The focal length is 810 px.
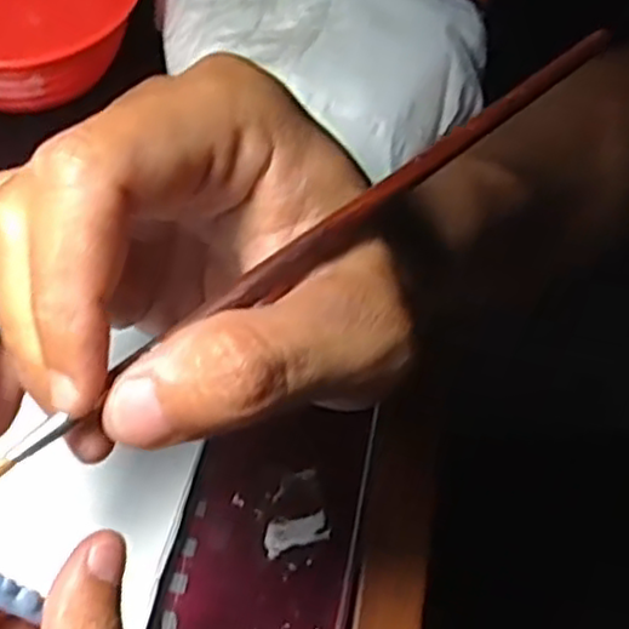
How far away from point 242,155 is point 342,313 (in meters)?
0.04

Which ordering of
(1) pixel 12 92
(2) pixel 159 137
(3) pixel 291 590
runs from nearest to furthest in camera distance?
(2) pixel 159 137 < (3) pixel 291 590 < (1) pixel 12 92

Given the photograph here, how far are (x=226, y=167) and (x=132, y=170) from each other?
0.079 feet

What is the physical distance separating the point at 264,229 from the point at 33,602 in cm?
10.2

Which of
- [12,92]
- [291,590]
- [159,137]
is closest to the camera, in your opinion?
[159,137]

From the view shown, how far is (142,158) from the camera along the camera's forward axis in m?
0.15

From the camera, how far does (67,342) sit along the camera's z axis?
0.15 metres

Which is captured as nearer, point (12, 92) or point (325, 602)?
point (325, 602)

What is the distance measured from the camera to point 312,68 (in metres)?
0.34

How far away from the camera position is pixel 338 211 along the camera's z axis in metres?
0.18

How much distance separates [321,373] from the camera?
16.1 centimetres

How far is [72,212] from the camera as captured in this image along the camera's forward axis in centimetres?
14.8

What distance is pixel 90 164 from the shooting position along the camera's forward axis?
5.87 inches

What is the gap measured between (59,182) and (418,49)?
0.789ft

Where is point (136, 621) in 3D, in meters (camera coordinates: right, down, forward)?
(-0.058, 0.100, 0.250)

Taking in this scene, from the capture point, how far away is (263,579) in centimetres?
26.6

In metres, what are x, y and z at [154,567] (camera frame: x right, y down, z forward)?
(-0.053, 0.084, 0.258)

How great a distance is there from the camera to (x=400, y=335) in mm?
171

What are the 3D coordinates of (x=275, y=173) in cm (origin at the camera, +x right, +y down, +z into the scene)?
(-0.9, -2.9, 17.8)

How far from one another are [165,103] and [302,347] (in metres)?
0.05

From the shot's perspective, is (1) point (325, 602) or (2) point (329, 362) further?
(1) point (325, 602)
